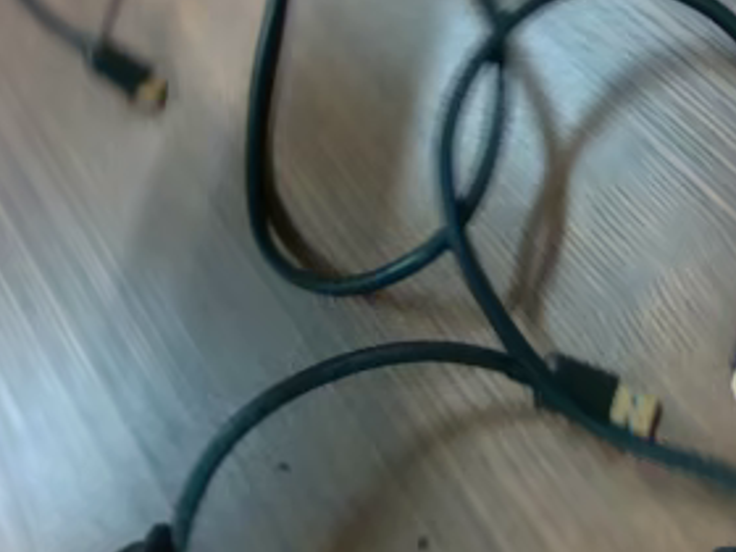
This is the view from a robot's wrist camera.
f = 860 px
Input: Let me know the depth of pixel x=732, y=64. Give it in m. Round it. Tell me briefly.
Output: 0.24 meters.
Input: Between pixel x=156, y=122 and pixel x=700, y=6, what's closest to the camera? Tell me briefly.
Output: Looks like pixel x=700, y=6.
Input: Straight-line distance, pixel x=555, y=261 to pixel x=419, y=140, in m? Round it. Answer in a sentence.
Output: It comes to 0.06 meters.
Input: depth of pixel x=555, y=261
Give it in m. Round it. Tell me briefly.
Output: Estimated at 0.24 meters.
